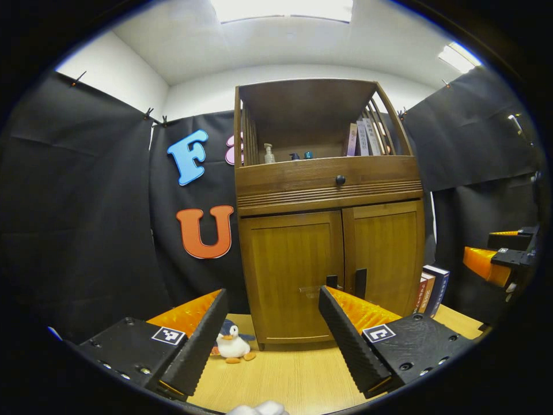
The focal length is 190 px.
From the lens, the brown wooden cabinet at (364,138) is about 24.9 in away.
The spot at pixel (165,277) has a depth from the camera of 31.3 in.
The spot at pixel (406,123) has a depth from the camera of 37.2 in.
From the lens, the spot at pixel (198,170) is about 34.5 in away.
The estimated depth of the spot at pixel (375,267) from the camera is 17.2 in.
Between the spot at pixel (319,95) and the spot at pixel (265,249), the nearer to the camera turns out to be the spot at pixel (265,249).
